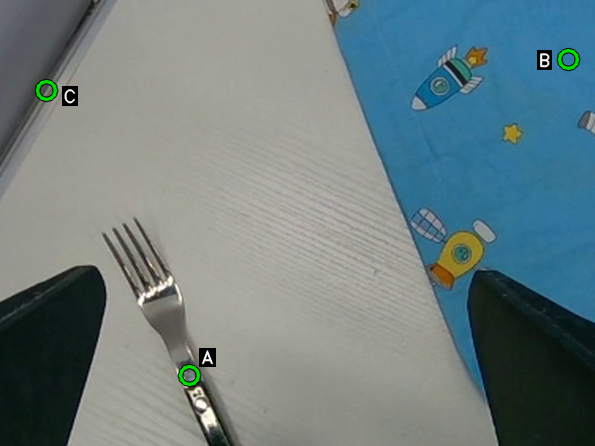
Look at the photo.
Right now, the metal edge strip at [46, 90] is 324 mm from the gripper tips.
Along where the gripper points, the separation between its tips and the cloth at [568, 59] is 230 mm.
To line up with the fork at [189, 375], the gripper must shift left.
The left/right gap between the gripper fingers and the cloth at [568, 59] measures 164 mm to the right.
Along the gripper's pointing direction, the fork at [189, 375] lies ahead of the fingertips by 69 mm.
